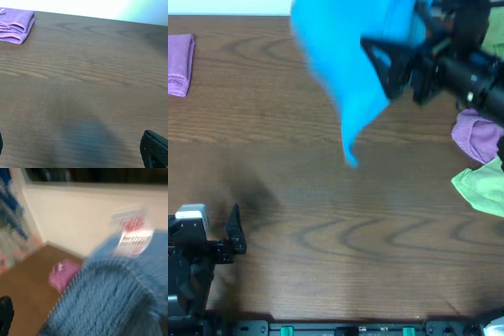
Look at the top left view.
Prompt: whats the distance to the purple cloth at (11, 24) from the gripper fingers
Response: 14.5 inches

